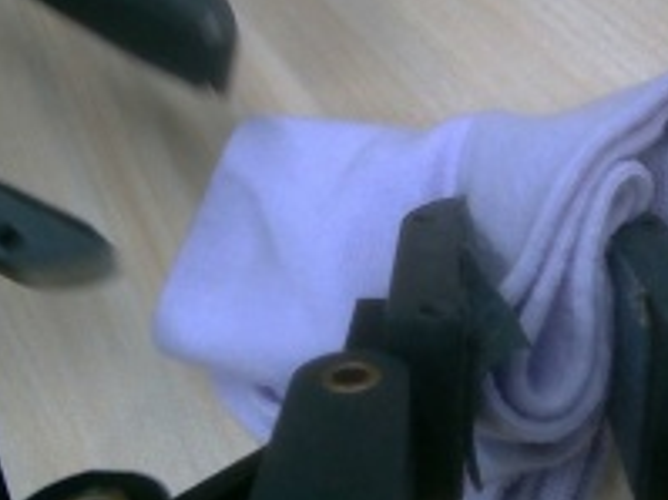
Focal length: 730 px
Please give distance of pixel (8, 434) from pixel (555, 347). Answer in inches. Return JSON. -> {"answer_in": 4.8}
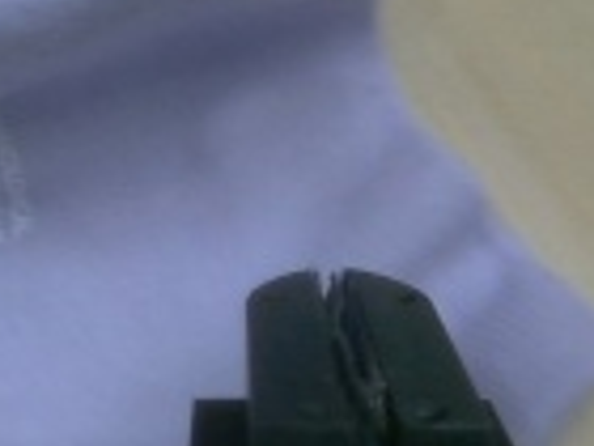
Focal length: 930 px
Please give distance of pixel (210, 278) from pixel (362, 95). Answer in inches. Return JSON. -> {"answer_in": 1.7}
